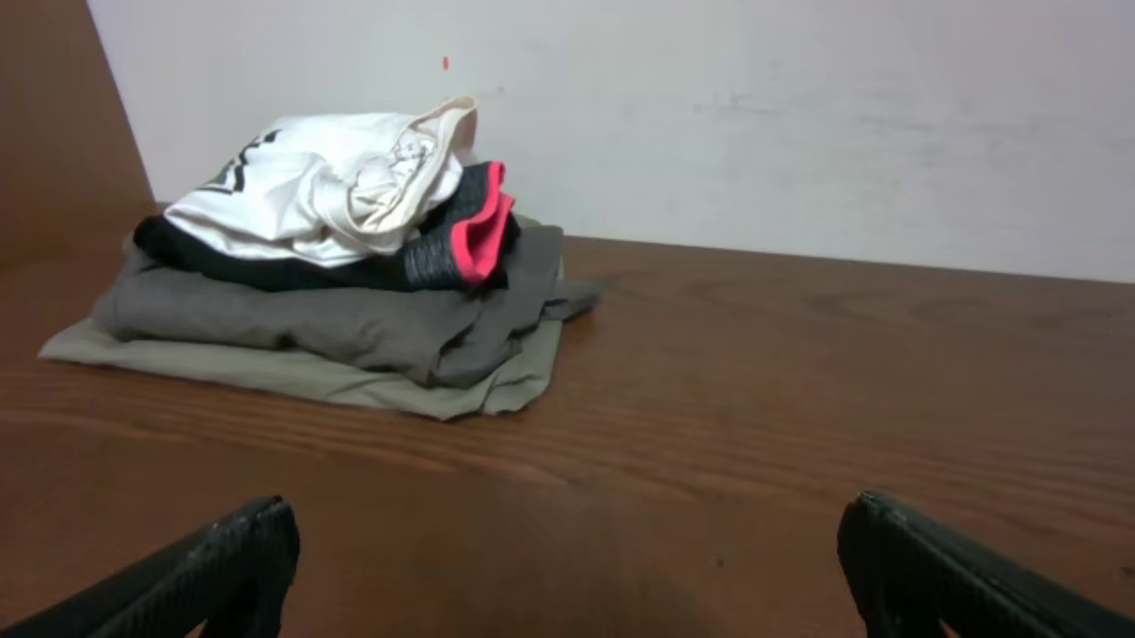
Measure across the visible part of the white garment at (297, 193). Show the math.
Actual size ≈ 20.2 cm
Endpoints: (166, 209), (460, 174)
Size in the image = sqrt((460 - 166)^2 + (209 - 174)^2) = 296 px
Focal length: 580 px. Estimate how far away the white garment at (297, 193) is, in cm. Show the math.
Depth = focal length * actual size / size in the image = 580 * 20.2 / 296 = 39.6 cm
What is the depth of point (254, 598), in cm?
8.3
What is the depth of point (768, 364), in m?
0.436
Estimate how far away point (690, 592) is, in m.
0.270
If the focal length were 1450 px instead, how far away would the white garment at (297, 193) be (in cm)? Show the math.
Depth = focal length * actual size / size in the image = 1450 * 20.2 / 296 = 99.0 cm
